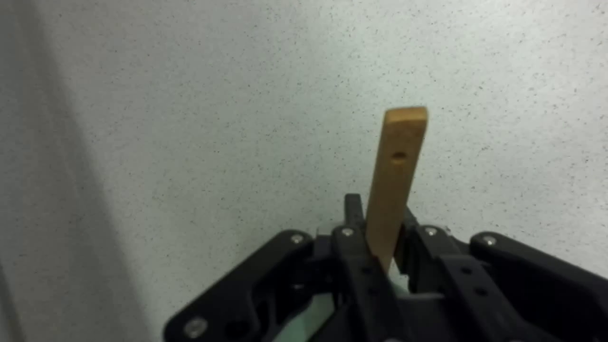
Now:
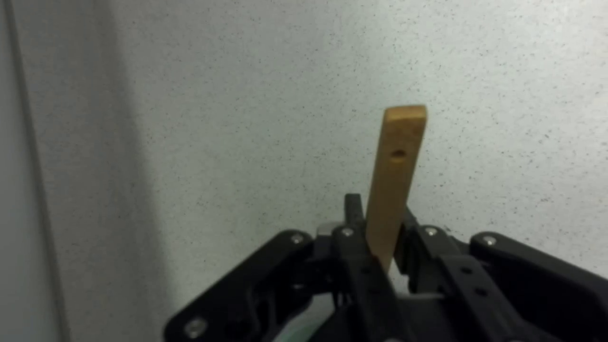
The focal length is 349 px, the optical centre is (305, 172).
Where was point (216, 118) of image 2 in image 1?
[162, 107]
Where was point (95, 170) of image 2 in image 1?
[36, 176]
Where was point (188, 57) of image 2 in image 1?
[124, 46]
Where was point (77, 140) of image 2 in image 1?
[11, 145]
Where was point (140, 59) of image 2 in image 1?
[72, 53]
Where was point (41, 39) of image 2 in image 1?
out of view
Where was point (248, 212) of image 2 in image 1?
[207, 199]
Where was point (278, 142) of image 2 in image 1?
[229, 125]
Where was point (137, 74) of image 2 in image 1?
[71, 70]
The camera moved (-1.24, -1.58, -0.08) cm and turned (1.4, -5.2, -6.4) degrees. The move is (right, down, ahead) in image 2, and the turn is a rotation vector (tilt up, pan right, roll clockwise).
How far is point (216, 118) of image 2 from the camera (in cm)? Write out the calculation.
Same point in image 1: (162, 107)
Lens distortion: small
Corrected for the turn = (162, 107) rotated by (-1.4, 5.2, 6.4) degrees = (206, 104)
Disparity in y = 104 − 118 = -14 px
Pixels from centre = 104 − 172 = -68 px
Depth = (focal length × move down − pixels from centre × move ahead) ÷ disparity = (349 × (-1.58) − (-68) × (-0.08)) ÷ (-14) = (-551.42 − 5.44) ÷ (-14) = -556.86 ÷ (-14) = 39.8 cm
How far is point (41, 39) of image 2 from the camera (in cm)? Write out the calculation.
Same point in image 1: out of view, so can't triangulate
Estimated depth ≈ 41.3 cm
